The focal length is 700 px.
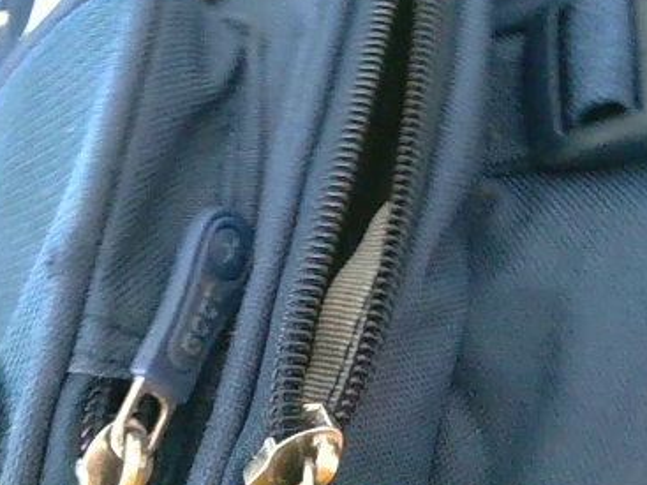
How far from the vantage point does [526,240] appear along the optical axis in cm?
13.0

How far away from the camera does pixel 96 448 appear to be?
0.10m

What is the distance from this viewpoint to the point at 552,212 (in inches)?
5.08

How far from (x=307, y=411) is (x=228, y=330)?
21 mm

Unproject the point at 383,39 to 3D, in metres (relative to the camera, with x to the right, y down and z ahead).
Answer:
(0.008, -0.029, 0.100)

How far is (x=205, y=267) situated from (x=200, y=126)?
26 mm

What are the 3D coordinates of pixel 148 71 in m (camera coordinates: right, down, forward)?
(-0.027, -0.027, 0.109)

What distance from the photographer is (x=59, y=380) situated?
0.10 meters

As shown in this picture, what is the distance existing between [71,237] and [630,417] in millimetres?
99

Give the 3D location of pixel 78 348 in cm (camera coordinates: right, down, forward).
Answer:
(-3.5, 1.5, 9.9)

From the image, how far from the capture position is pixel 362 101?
97 millimetres

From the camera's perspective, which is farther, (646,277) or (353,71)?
(646,277)

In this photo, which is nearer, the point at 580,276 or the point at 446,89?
the point at 446,89

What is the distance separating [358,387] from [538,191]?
0.206ft

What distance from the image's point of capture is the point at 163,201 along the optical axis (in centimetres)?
10.6

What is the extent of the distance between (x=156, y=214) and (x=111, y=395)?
0.03 meters

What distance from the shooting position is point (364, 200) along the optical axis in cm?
9.6

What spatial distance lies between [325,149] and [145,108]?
3.1cm

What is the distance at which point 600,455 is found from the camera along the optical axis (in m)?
0.12

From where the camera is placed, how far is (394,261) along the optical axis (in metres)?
0.09

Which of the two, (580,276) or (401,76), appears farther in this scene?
(580,276)
